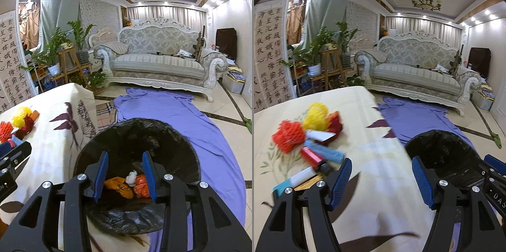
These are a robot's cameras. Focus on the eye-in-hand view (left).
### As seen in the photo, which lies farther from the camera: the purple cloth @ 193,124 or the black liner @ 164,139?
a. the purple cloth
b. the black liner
a. the purple cloth

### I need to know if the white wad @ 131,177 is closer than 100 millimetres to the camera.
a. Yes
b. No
b. No

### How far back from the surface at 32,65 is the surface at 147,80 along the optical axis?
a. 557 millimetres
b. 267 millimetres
a. 557 millimetres

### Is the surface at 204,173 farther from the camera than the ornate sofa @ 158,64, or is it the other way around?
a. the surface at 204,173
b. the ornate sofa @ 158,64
b. the ornate sofa @ 158,64

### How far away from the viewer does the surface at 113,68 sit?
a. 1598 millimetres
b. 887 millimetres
a. 1598 millimetres

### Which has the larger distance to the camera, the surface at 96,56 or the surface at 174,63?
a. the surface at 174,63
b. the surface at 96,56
b. the surface at 96,56

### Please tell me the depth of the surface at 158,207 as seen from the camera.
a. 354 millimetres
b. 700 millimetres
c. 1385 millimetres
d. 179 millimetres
d. 179 millimetres

